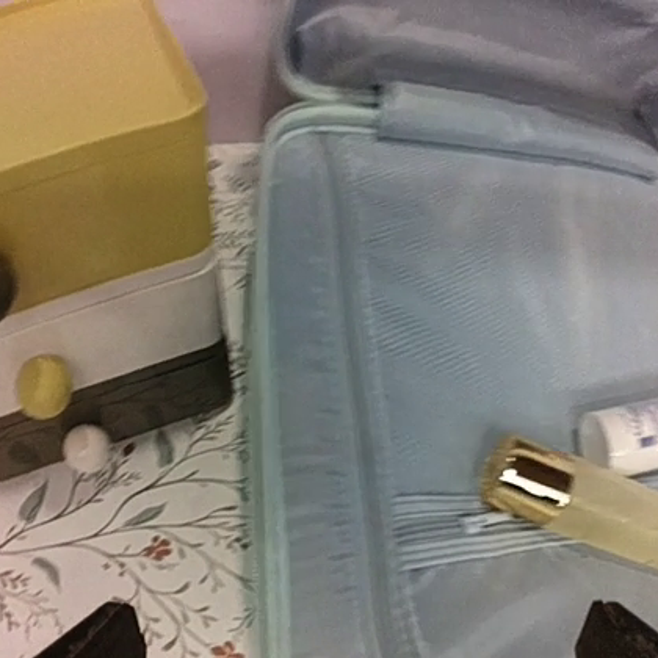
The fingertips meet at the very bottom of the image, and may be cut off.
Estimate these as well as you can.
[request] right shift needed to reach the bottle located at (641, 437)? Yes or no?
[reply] yes
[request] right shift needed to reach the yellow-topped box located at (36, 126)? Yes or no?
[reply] no
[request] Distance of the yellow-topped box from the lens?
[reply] Somewhere near 6.2 in.
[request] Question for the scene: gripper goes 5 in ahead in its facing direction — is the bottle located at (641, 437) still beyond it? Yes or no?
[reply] yes
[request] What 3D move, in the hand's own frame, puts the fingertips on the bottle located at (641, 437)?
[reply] Measured from the fingertips in the gripper frame, the bottle located at (641, 437) lies 6.4 in to the right, 2.8 in down and 6.9 in forward.
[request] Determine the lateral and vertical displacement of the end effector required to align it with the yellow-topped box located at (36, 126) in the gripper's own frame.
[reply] Go 4.7 in to the left and 3.9 in up.
